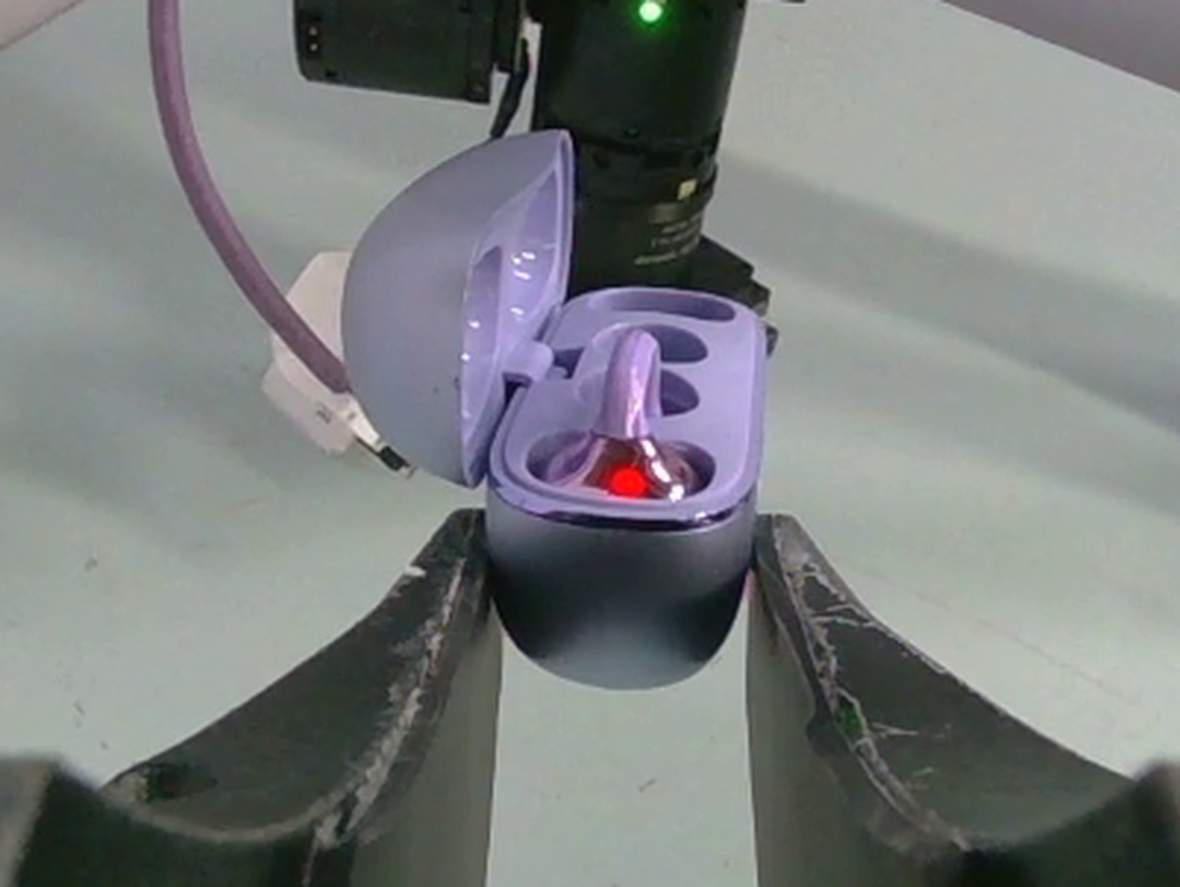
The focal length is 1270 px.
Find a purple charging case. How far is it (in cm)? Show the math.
Pixel: (479, 353)
Edges: (435, 171), (730, 624)
Size in the image = √((730 − 435)² + (624 − 171)²) = 541 px
True size ≈ 5.4 cm
Depth = focal length × true size ÷ size in the image = 1270 × 5.4 ÷ 541 = 12.7 cm
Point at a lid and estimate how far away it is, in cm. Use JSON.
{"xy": [462, 256], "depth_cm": 12.0}
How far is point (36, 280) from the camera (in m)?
0.54
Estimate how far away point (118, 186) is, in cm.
58.1
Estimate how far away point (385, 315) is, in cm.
12.1
